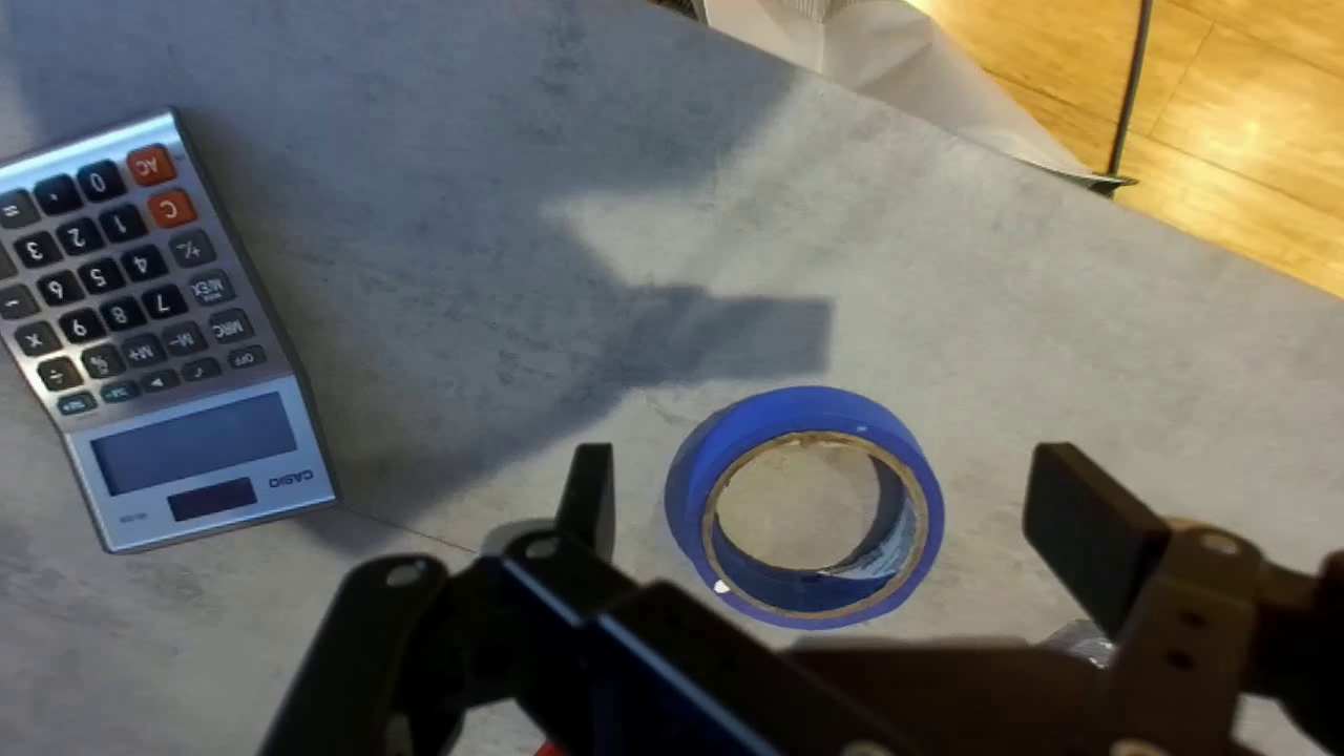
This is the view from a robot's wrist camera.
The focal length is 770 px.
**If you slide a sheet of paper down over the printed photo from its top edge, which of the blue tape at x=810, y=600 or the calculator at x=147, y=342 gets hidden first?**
The calculator

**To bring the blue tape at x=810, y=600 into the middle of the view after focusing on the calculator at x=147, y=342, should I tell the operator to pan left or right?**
Right

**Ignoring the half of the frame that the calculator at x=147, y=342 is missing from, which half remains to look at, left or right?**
Left

